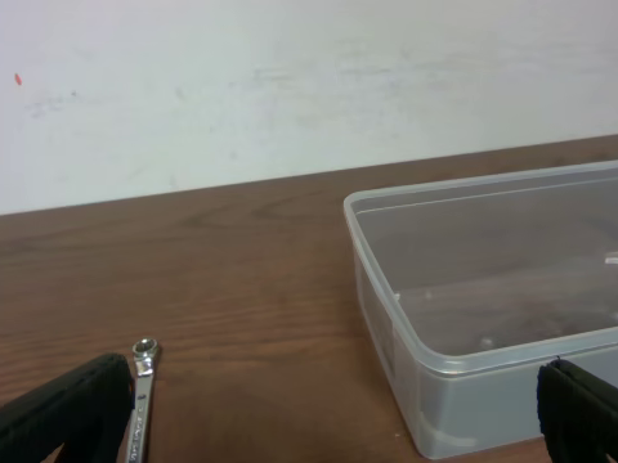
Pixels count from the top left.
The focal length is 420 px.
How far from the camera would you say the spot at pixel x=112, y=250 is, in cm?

Around 47.8 cm.

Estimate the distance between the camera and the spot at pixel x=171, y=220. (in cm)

Roughly 53.0 cm from the viewpoint.

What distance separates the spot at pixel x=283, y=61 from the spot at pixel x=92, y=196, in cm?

It's about 31.2 cm.

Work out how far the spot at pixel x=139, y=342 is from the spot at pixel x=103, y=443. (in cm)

Roughly 27.6 cm in a straight line.

